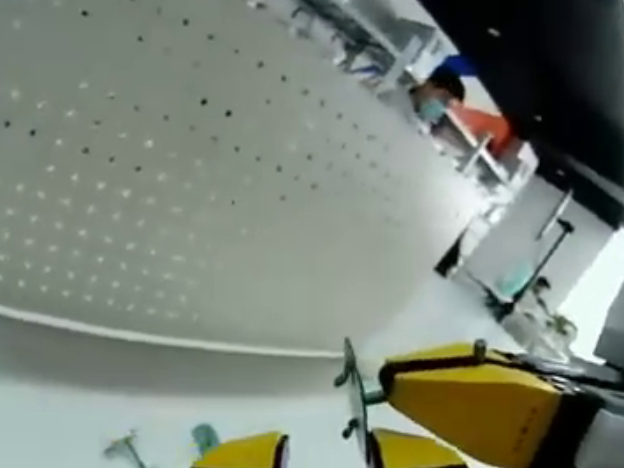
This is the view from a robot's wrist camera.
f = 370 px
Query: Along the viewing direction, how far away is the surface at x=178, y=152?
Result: 0.31 meters.
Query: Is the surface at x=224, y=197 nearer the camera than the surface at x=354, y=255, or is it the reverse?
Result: The surface at x=224, y=197.
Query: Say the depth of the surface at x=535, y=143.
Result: 4.34 meters.
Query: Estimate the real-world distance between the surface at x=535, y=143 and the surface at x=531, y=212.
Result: 0.99 meters.
